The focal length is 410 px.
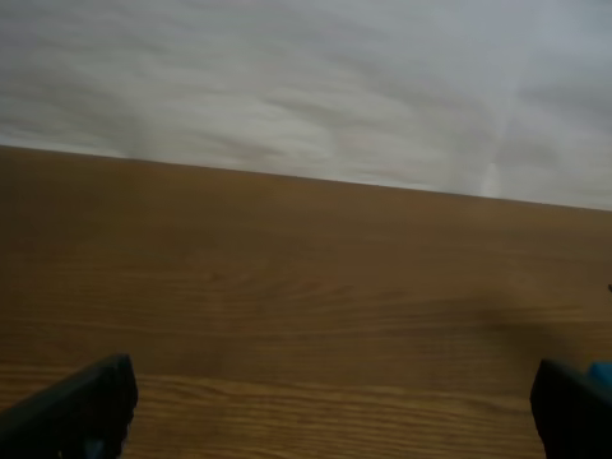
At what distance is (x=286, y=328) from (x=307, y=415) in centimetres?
8.4

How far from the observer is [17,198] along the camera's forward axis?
19.64 inches

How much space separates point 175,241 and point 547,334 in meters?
0.383

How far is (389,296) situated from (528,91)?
37.6 centimetres

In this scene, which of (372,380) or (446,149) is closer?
(372,380)

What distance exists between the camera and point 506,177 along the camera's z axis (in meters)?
0.619

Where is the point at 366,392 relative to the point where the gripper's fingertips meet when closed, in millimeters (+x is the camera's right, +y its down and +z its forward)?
(39, 84, 206)

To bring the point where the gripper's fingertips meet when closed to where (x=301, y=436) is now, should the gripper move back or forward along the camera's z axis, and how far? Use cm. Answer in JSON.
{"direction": "forward", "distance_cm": 17.2}

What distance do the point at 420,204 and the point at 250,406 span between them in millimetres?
398

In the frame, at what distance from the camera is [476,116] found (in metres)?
0.575

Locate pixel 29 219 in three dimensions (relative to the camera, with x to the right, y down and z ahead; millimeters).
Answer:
(-299, -10, 462)

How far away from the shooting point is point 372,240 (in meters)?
0.490

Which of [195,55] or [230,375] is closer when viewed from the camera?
[230,375]

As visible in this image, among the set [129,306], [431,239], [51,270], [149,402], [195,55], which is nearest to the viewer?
[149,402]

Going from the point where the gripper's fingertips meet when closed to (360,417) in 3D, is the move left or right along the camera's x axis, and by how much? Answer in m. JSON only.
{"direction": "right", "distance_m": 0.032}

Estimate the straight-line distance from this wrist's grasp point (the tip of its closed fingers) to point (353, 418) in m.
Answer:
0.210

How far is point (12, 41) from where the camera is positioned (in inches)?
21.45

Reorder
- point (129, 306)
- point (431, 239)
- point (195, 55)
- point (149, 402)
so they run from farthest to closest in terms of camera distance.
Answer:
point (195, 55)
point (431, 239)
point (129, 306)
point (149, 402)

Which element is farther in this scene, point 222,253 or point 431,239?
point 431,239

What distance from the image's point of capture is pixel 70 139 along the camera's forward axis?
24.02 inches

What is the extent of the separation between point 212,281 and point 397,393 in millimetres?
197

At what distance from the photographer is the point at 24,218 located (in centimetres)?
46.4

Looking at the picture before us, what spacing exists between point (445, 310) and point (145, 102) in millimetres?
475

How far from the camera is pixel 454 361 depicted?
0.334m

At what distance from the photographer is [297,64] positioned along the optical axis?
54.9 cm

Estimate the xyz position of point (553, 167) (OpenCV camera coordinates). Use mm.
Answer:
(379, -94, 608)

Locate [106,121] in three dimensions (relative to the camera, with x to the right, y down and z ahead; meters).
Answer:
(-0.280, -0.152, 0.596)
